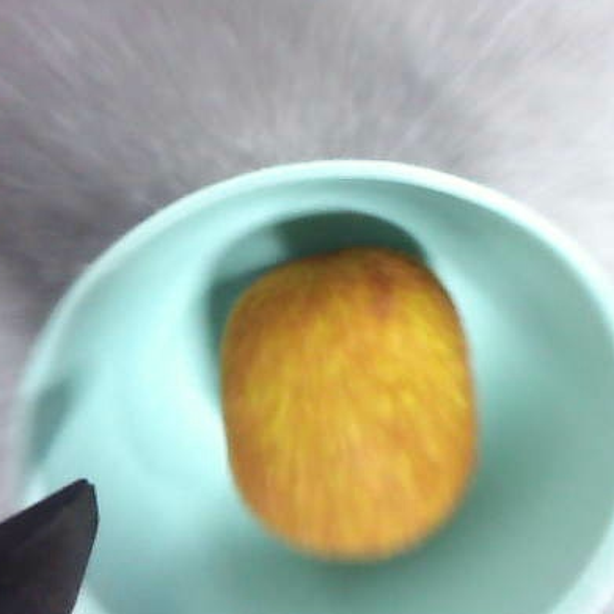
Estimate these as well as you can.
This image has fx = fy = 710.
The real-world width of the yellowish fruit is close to 6 centimetres.
